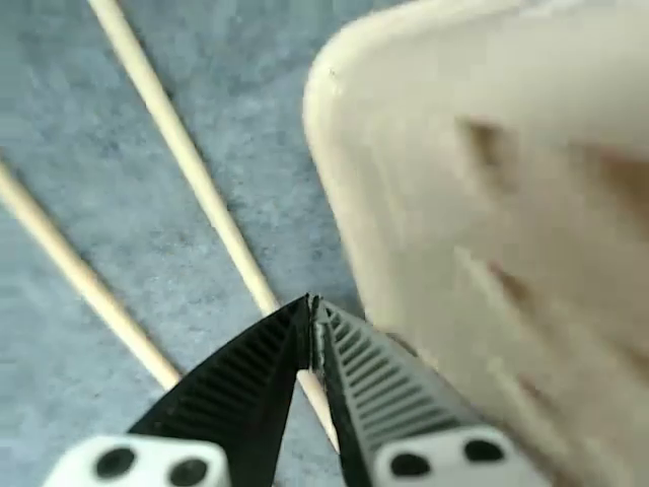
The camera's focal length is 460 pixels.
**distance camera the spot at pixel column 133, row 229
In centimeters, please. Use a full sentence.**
The spot at pixel column 133, row 229 lies at roughly 12.9 centimeters from the camera.

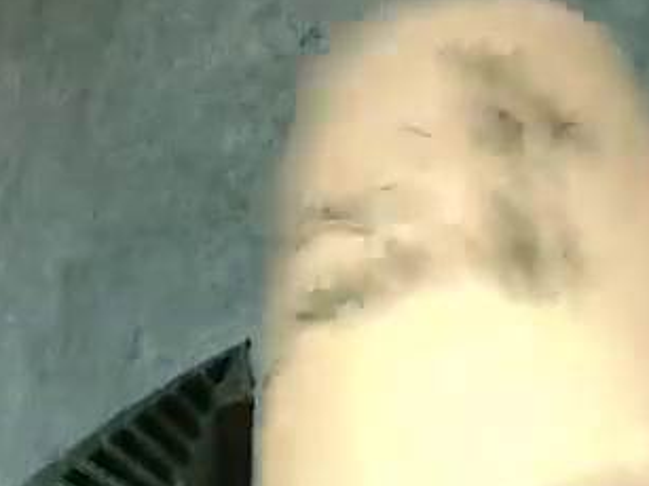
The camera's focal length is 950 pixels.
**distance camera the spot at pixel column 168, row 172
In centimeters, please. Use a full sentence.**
The spot at pixel column 168, row 172 lies at roughly 23.0 centimeters from the camera.

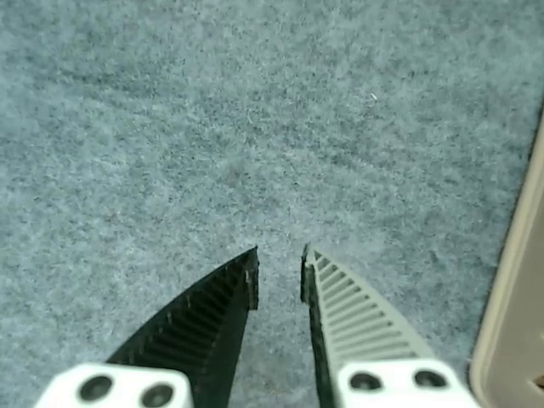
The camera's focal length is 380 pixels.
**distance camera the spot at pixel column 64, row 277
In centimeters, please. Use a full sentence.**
The spot at pixel column 64, row 277 lies at roughly 15.1 centimeters from the camera.

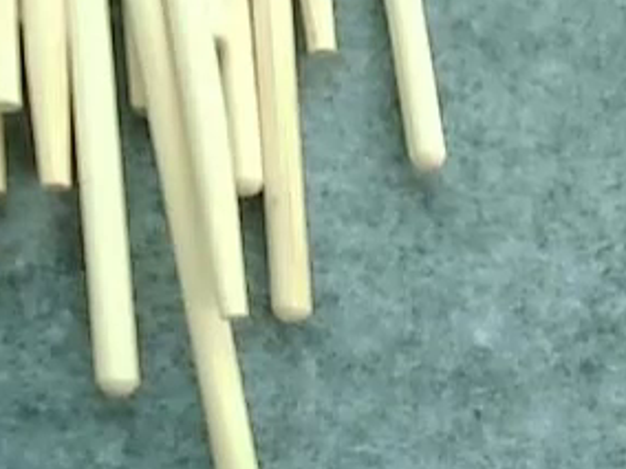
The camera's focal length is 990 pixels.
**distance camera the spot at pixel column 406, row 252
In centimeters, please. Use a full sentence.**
The spot at pixel column 406, row 252 lies at roughly 18.2 centimeters from the camera.

